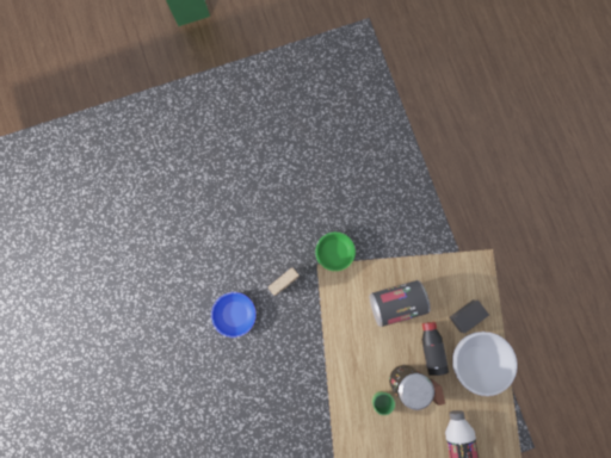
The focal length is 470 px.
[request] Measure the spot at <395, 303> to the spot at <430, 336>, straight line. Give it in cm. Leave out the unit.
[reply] 11
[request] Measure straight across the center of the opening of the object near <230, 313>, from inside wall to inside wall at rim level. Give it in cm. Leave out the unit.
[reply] 9
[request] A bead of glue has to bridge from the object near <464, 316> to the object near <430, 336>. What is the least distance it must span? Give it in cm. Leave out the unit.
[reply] 3
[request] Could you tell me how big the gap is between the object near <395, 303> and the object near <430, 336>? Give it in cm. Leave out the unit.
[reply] 2
